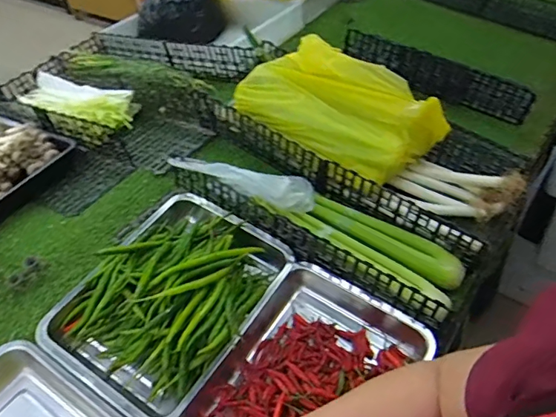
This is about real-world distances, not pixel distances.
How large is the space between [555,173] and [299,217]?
79.4cm

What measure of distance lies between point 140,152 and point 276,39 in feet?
2.575

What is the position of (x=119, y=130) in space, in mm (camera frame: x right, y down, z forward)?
(-410, -201, 1245)

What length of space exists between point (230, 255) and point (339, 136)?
370 mm

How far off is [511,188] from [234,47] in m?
0.771

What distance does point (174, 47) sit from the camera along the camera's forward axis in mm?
1428

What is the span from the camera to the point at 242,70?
1.328 metres

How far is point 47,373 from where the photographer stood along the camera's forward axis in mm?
766

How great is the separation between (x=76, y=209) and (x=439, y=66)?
1.020 meters

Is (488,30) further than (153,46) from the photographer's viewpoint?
Yes

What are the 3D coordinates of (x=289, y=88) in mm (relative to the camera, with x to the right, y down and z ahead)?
(27, -269, 1075)

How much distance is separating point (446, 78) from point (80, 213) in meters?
1.031

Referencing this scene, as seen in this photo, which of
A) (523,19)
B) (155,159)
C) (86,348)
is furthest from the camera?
(523,19)

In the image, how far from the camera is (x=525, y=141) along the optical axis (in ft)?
4.217

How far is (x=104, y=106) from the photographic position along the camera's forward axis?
1.250 metres

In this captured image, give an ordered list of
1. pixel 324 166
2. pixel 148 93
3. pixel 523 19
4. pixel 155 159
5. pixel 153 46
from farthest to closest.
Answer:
pixel 523 19
pixel 153 46
pixel 148 93
pixel 155 159
pixel 324 166

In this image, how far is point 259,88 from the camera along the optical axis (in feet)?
3.580

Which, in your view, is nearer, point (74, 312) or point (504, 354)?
point (504, 354)

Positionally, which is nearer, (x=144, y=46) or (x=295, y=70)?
(x=295, y=70)

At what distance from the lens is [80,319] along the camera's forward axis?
2.700ft

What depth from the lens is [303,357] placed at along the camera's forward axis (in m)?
0.805

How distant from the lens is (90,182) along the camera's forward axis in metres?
1.108

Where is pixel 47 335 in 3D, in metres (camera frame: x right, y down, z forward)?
(-0.376, 0.207, 0.781)
